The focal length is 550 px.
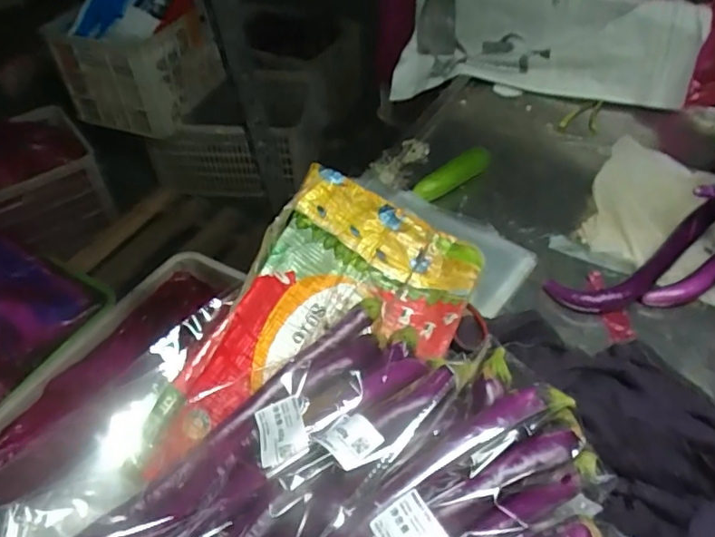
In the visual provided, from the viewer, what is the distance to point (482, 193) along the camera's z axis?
2.448 feet

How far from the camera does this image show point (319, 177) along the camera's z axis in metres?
0.598

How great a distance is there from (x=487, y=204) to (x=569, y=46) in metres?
0.348

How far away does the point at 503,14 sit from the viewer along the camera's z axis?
93.0 centimetres

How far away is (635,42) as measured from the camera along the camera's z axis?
83.8 centimetres

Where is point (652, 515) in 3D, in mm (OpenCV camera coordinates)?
(232, 194, 446)

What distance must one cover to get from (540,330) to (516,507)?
22.3cm

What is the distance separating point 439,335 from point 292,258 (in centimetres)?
17.4

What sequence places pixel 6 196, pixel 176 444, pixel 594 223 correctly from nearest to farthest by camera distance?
pixel 176 444
pixel 594 223
pixel 6 196

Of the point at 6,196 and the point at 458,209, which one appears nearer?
the point at 458,209

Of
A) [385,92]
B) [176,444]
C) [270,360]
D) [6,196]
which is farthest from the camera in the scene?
[6,196]

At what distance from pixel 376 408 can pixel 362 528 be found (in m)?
0.116

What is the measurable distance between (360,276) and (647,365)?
0.294 m

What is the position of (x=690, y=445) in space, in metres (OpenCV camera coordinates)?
(0.270, 0.144, 0.463)

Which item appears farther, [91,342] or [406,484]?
[91,342]

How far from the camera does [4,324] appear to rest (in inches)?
41.80

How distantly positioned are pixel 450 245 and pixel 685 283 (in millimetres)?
253

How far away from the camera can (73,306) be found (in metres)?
1.091

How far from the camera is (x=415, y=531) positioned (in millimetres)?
374

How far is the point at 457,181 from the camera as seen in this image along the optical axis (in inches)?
29.74

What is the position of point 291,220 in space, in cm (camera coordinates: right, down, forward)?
(-7.0, -5.0, 58.2)

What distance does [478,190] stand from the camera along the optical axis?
75.4cm

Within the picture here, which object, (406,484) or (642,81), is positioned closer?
(406,484)
